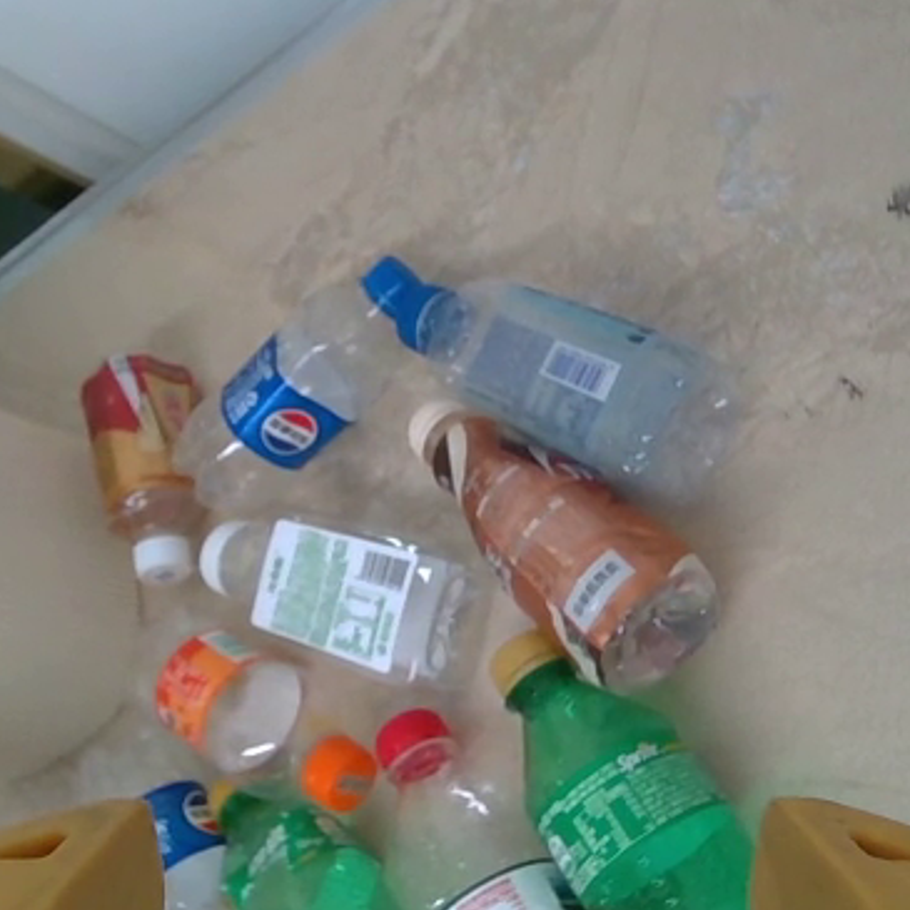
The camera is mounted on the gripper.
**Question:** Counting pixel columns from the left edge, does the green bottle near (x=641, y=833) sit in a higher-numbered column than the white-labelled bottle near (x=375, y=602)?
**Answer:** yes

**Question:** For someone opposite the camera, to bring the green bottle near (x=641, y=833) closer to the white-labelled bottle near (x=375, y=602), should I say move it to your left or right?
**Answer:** right

